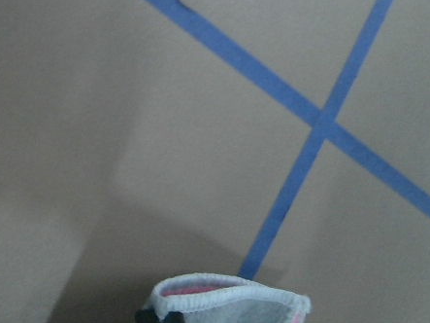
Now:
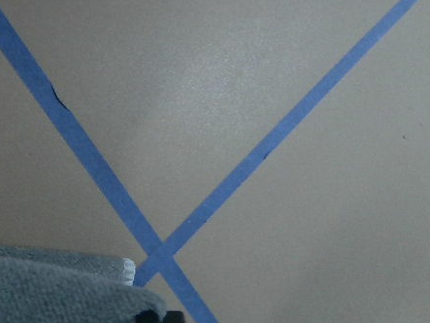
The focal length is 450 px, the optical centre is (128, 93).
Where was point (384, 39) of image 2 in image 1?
out of view
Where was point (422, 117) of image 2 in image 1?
out of view
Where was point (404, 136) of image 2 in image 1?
out of view
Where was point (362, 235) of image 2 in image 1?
out of view
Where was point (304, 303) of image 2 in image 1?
out of view
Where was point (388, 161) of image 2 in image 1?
out of view
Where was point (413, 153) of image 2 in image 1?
out of view
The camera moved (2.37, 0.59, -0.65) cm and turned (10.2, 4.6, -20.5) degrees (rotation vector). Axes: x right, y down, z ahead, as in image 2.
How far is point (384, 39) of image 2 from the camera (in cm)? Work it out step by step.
Match in image 1: out of view, so can't triangulate
Depth by eye ≈ 30.4 cm
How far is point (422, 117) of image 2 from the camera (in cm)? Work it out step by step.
Match in image 1: out of view, so can't triangulate
Depth by eye ≈ 32.0 cm
